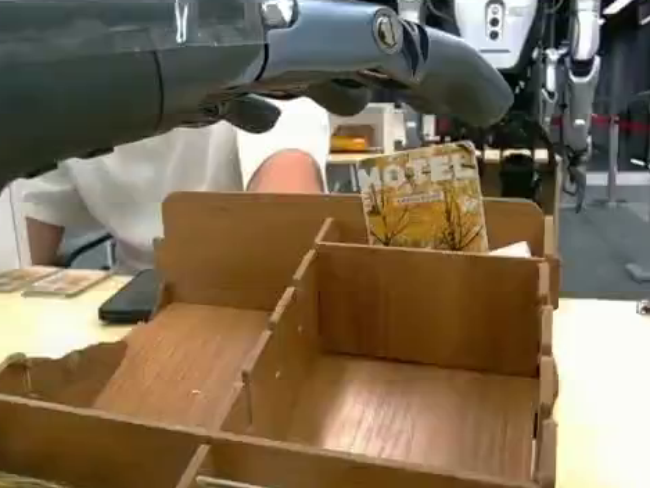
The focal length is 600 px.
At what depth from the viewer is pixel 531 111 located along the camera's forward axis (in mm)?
2111

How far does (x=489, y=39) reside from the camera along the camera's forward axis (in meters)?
1.96

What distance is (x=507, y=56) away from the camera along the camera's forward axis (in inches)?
76.60

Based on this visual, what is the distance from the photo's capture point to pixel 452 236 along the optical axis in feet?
0.91

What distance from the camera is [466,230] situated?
277 millimetres
